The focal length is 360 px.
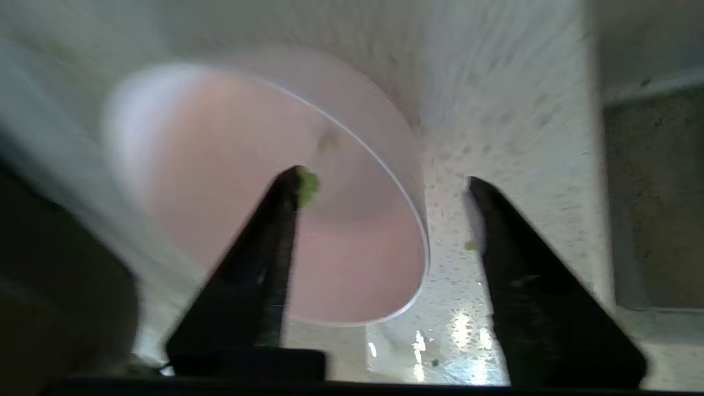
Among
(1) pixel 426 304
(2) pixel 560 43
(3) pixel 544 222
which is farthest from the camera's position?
(1) pixel 426 304

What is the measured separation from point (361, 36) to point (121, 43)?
11.8 cm

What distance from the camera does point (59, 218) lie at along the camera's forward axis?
0.776ft

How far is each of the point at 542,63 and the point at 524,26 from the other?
15 mm

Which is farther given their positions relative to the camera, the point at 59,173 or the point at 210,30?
the point at 59,173

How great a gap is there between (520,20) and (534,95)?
0.091 ft

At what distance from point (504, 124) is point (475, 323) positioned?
134 millimetres

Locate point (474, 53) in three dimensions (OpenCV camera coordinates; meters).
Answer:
(0.044, -0.052, 0.128)

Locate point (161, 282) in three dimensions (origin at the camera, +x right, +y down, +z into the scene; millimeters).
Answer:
(-161, 71, 294)

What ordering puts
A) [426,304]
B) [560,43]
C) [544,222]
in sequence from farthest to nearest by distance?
[426,304], [544,222], [560,43]

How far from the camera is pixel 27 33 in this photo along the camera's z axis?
177 millimetres

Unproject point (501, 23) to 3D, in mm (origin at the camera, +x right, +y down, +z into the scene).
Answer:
(50, -59, 120)

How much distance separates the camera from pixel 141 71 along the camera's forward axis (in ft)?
0.570

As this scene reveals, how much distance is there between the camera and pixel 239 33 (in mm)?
148

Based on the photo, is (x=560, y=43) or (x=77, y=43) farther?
(x=77, y=43)

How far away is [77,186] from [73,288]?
6.8 centimetres

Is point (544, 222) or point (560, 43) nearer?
point (560, 43)

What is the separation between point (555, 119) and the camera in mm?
134

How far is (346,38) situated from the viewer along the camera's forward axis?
0.137m

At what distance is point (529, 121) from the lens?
13.8 centimetres

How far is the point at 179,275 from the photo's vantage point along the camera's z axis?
0.921 ft

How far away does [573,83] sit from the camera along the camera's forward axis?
0.411 feet

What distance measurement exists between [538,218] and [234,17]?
157 millimetres
